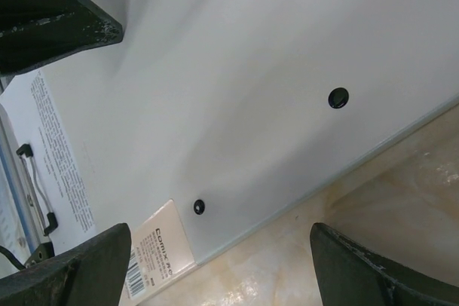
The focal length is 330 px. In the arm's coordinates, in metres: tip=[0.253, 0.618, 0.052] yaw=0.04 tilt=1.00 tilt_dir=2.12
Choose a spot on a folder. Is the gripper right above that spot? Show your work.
Folder: pixel (212, 113)
Going straight down, the gripper lands at: (254, 220)
Gap right in the image: about -0.025 m
Gap up in the image: about 0.057 m
Image right, in the arm's axes = (cos(yaw), sin(yaw)) = (cos(0.04), sin(0.04)) = (0.999, 0.040)
Image up, in the arm's axes = (-sin(yaw), cos(yaw)) = (-0.040, 0.999)
Move = gap right * image right + gap up * image up = -0.025 * (0.999, 0.040) + 0.057 * (-0.040, 0.999) = (-0.027, 0.056) m
Target = tip + move = (0.253, 0.618) + (-0.027, 0.056) = (0.226, 0.674) m
Length of the move = sqrt((-0.027)^2 + 0.056^2) = 0.062 m
Lined up (within 0.02 m)? 0.062 >= 0.02, so no
